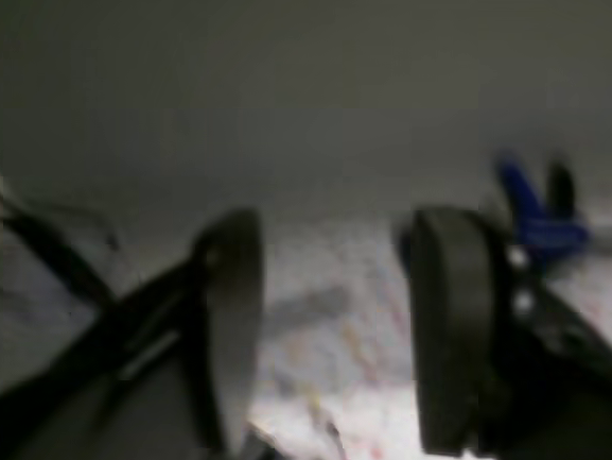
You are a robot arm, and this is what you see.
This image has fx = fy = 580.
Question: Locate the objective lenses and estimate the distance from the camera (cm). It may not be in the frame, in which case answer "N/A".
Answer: N/A

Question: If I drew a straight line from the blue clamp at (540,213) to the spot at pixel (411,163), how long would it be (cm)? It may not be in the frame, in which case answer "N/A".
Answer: My estimate is 12.1 cm.

